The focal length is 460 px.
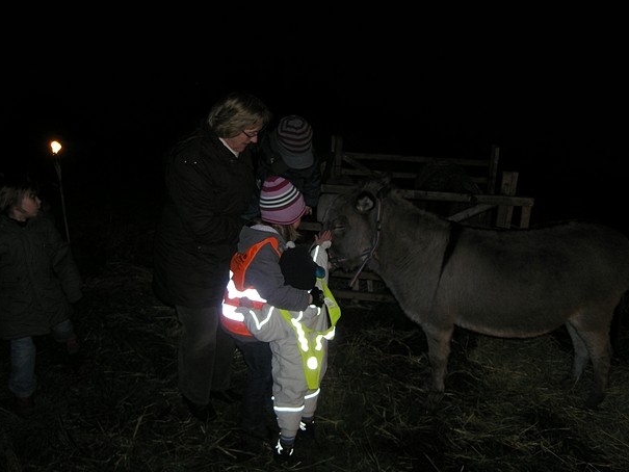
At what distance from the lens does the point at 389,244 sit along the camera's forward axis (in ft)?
12.6

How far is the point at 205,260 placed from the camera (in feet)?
10.1

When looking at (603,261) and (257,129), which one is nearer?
(257,129)

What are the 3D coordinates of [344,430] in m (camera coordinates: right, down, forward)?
(0.24, 1.55, 3.61)

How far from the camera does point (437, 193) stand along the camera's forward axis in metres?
5.00

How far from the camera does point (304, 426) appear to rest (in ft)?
11.0

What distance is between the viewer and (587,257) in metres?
3.65

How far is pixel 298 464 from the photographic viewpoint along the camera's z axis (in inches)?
126

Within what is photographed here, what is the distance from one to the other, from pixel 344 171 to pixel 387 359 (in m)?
4.02

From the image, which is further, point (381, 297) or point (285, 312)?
point (381, 297)

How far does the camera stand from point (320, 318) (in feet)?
9.74

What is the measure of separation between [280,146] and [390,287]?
1.62 metres

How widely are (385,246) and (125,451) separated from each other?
254 cm

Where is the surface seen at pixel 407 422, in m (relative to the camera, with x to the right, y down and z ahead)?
(0.76, 1.53, 3.73)

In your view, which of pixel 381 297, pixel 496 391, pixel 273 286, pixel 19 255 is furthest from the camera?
pixel 381 297

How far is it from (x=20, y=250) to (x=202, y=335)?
5.29 ft

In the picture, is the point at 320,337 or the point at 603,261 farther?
the point at 603,261

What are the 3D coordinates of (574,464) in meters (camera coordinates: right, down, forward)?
(1.91, 1.68, 3.35)

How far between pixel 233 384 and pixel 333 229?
1.73 meters

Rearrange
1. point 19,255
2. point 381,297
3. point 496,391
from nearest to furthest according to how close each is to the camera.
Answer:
point 19,255 < point 496,391 < point 381,297

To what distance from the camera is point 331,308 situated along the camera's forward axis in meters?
3.01

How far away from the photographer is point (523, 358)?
15.5 feet

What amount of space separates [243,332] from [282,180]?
3.27 feet
